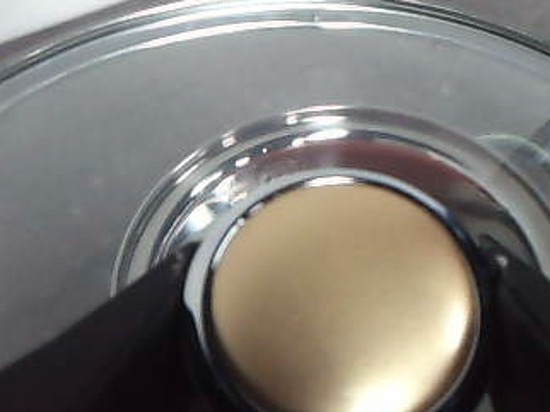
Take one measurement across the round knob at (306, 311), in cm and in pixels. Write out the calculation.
Physical size ≈ 3.6 cm
Opposite edges: (210, 311), (477, 311)
Apparent size = 477 - 210 = 267 px
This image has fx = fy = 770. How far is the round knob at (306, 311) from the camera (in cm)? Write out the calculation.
Depth = focal length * physical size / apparent size = 770 * 3.6 / 267 = 10.4 cm
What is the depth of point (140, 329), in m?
0.100
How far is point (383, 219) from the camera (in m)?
0.112
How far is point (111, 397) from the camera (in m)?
0.092
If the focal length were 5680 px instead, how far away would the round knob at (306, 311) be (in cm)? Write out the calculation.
Depth = focal length * physical size / apparent size = 5680 * 3.6 / 267 = 76.6 cm
